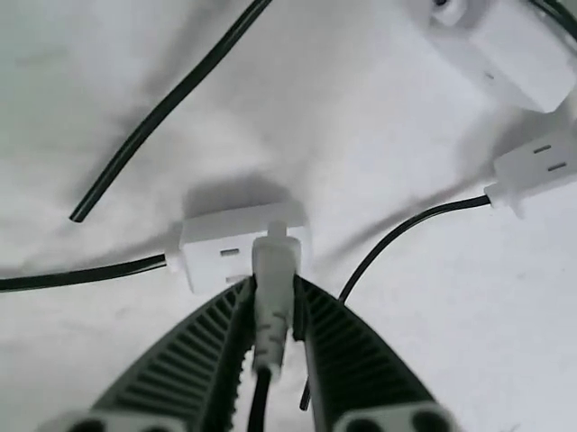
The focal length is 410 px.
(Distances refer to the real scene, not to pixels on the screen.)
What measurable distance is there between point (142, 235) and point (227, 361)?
0.09m

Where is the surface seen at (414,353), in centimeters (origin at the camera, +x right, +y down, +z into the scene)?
(7.7, 8.1, 23.4)

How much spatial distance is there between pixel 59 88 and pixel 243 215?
0.262ft

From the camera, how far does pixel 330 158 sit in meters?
0.17

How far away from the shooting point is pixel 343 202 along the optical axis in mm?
185

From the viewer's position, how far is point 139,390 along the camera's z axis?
8.4 cm

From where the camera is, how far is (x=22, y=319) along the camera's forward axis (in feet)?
0.57

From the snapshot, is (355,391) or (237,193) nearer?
(355,391)

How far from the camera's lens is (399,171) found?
0.602 ft

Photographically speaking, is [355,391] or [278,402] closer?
[355,391]

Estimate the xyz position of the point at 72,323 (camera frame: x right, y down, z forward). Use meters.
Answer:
(-0.091, 0.049, 0.181)

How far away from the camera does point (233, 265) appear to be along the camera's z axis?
170mm

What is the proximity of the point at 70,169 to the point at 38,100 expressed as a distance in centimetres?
2.6

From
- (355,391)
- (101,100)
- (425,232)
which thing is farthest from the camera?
(425,232)

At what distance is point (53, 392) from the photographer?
19.4 cm

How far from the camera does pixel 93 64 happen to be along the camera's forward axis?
139mm

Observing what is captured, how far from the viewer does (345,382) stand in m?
0.09

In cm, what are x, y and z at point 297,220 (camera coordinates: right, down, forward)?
(0.7, 0.4, 16.8)

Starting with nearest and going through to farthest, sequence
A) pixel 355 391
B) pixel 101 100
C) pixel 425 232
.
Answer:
pixel 355 391
pixel 101 100
pixel 425 232

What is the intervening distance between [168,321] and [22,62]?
0.391ft

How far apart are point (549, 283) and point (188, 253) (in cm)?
19.1

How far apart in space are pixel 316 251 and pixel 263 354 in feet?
0.31
